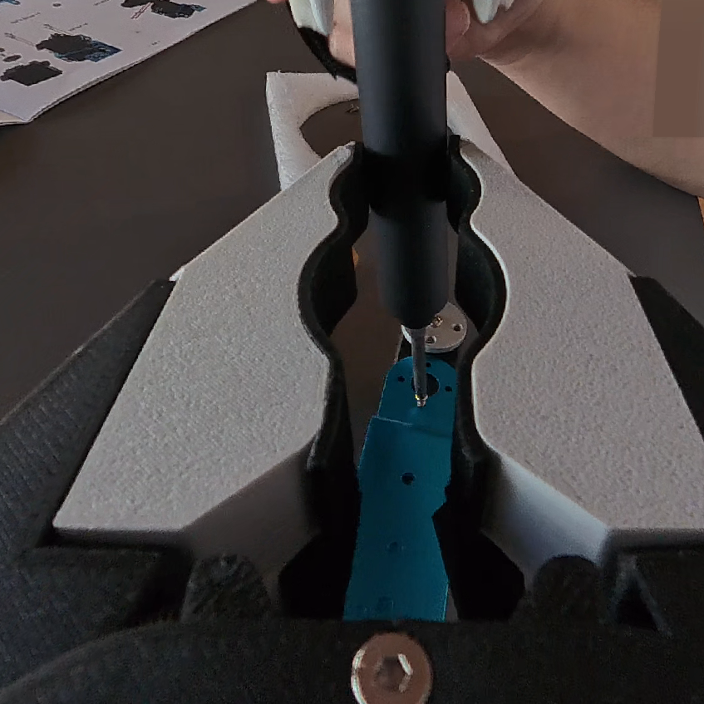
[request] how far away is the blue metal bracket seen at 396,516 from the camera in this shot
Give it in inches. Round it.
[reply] 7 in.
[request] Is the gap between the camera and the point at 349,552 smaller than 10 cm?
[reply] No.
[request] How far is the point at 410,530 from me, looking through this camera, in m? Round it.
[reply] 0.17 m.
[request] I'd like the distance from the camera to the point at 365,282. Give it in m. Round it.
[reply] 0.29 m.
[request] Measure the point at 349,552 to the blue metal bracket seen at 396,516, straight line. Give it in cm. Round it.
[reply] 5 cm.
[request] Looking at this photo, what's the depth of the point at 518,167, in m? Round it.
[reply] 0.35 m.
